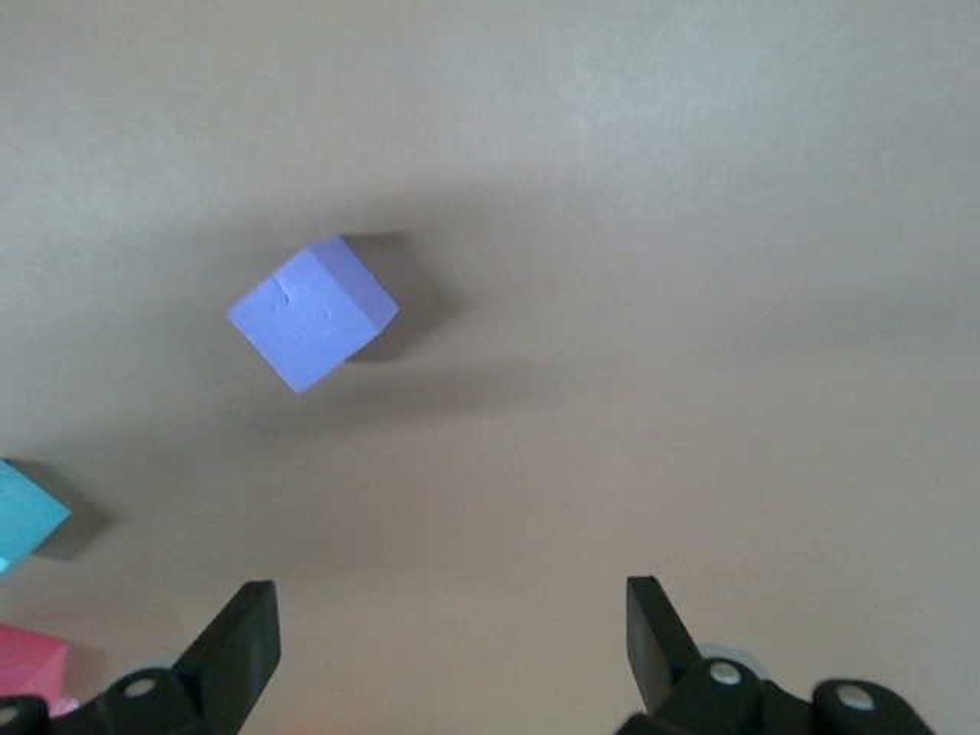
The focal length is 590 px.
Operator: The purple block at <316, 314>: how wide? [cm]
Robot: ~7.5 cm.
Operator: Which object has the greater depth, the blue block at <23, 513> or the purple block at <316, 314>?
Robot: The blue block.
